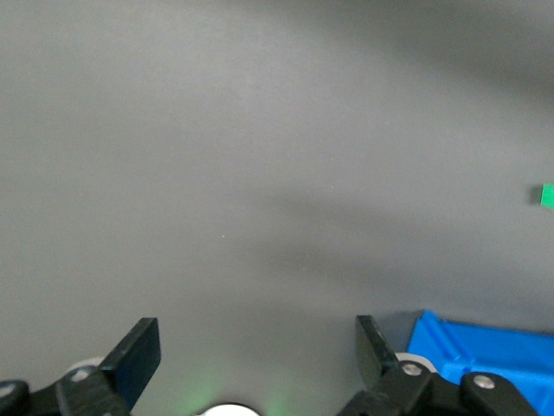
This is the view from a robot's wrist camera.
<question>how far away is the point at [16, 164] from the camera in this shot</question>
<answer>~57.3 centimetres</answer>
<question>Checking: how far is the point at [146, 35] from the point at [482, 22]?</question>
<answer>~50.6 centimetres</answer>
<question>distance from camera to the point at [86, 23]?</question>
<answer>~50.6 centimetres</answer>
